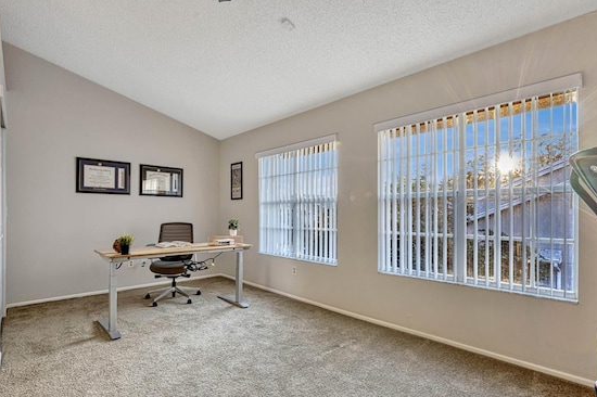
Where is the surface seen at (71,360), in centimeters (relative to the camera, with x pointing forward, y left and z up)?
(232, 175, -125)

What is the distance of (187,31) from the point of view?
2.95 metres

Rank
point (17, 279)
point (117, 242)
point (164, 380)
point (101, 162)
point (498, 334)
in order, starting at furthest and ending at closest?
point (101, 162)
point (17, 279)
point (117, 242)
point (498, 334)
point (164, 380)

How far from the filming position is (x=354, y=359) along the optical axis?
2.42 metres

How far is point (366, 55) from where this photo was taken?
2848mm

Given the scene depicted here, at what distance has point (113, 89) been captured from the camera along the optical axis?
449 centimetres

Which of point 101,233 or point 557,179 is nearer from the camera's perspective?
point 557,179

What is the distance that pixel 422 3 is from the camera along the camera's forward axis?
87.1 inches

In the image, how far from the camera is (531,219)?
2352 millimetres

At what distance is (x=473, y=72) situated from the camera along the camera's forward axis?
267cm

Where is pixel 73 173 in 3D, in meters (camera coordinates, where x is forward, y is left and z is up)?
(4.17, 3.03, 0.34)

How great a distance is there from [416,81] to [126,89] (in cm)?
379

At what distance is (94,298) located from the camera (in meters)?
4.05

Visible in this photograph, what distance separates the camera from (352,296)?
3443mm

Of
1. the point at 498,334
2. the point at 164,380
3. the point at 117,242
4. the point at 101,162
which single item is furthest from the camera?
the point at 101,162

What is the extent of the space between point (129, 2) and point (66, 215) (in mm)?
2865

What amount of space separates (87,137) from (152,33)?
209 cm

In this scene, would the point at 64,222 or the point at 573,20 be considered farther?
the point at 64,222

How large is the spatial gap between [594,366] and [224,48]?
383cm

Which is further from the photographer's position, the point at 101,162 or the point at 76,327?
the point at 101,162

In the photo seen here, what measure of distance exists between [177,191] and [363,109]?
3280 mm

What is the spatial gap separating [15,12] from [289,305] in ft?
13.8

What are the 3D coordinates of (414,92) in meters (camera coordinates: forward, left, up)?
(3.02, -1.08, 0.99)
